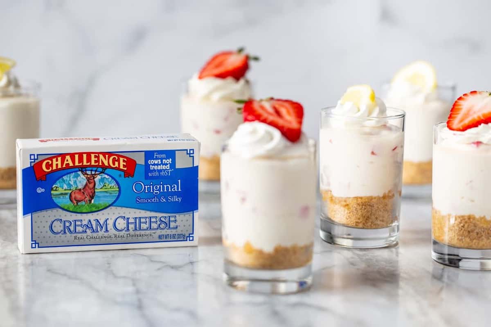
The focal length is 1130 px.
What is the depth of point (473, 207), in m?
0.722
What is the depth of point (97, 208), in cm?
75.9
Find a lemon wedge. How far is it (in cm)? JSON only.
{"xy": [417, 75], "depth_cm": 92.8}
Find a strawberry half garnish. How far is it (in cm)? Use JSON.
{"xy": [227, 64], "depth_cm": 91.8}
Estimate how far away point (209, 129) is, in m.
0.907
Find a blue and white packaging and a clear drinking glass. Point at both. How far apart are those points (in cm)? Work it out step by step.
Blue and white packaging: at (107, 193), depth: about 75.9 cm
Clear drinking glass: at (268, 221), depth: about 67.6 cm
Difference across the image: about 10.7 cm
Depth difference = 75.9 - 67.6 = 8.3 cm
Distance = sqrt(difference across the image^2 + depth difference^2) = sqrt(10.7^2 + 8.3^2) = 13.5 cm
